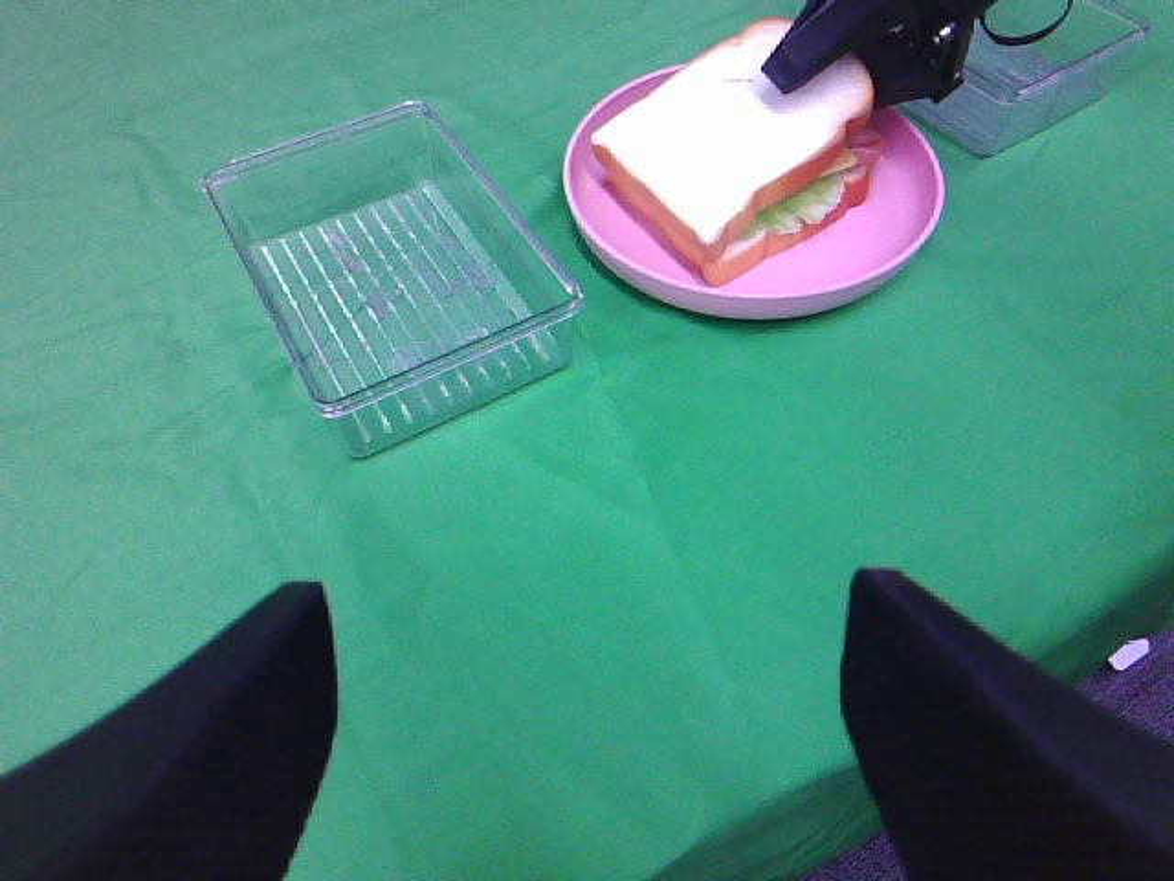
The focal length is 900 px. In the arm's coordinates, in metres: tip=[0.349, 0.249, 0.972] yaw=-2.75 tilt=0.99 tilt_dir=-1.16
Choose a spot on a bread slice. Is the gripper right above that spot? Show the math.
Bread slice: pixel (707, 151)
Spot straight below the gripper: below the image
Gap right in the image ≈ 0.067 m
Gap up in the image ≈ 0.354 m
Image right, in the arm's axes = (cos(yaw), sin(yaw)) = (cos(-2.75), sin(-2.75)) = (-0.924, -0.382)
Image up, in the arm's axes = (-sin(yaw), cos(yaw)) = (0.382, -0.924)
Move = gap right × image right + gap up × image up = 0.067 × (-0.924, -0.382) + 0.354 × (0.382, -0.924) = (0.073, -0.353) m
New position = tip + move = (0.349, 0.249) + (0.073, -0.353) = (0.422, -0.104) m
Distance to move = √(0.073² + (-0.353)²) = 0.360 m
Lined up (within 0.02 m)? 0.360 ≥ 0.02, so no
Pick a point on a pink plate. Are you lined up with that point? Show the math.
Pink plate: pixel (841, 265)
Spot straight below the gripper: below the image
Gap right in the image ≈ 0.141 m
Gap up in the image ≈ 0.307 m
Image right, in the arm's axes = (cos(yaw), sin(yaw)) = (cos(-2.75), sin(-2.75)) = (-0.924, -0.382)
Image up, in the arm's axes = (-sin(yaw), cos(yaw)) = (0.382, -0.924)
Move = gap right × image right + gap up × image up = 0.141 × (-0.924, -0.382) + 0.307 × (0.382, -0.924) = (-0.013, -0.338) m
New position = tip + move = (0.349, 0.249) + (-0.013, -0.338) = (0.336, -0.089) m
Distance to move = √((-0.013)² + (-0.338)²) = 0.338 m
Lined up (within 0.02 m)? 0.338 ≥ 0.02, so no
